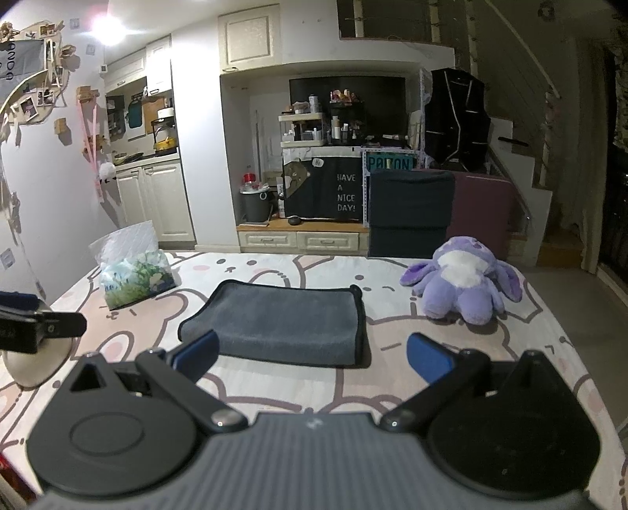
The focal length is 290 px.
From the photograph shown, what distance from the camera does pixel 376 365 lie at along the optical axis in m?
0.40

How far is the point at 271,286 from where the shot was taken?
0.58m

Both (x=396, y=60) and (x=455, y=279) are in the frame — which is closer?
(x=455, y=279)

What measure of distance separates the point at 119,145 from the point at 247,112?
166.0 cm

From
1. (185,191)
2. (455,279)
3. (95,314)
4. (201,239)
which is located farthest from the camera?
(201,239)

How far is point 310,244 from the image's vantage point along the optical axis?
7.498 ft

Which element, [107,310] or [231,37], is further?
[231,37]

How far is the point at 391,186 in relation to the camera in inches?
45.69

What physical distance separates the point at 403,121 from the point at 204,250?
2030mm

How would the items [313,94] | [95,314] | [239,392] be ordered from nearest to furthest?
[239,392] → [95,314] → [313,94]

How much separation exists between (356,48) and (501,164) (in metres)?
1.29

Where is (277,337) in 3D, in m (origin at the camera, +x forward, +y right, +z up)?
(0.434, -0.055, -0.109)

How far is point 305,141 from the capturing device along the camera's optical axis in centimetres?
199.9

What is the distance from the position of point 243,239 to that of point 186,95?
129.0 centimetres

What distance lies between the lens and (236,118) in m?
2.08

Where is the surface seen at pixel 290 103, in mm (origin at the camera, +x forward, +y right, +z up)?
(2158, -191, 1348)

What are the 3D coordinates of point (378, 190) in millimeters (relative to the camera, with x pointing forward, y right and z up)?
(1171, 272, 317)

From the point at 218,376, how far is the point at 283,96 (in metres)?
2.38

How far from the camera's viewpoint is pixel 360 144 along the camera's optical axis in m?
1.99

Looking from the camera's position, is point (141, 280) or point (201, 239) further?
point (201, 239)

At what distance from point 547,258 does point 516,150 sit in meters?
1.01

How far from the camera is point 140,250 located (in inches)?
22.17

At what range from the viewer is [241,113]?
7.037ft
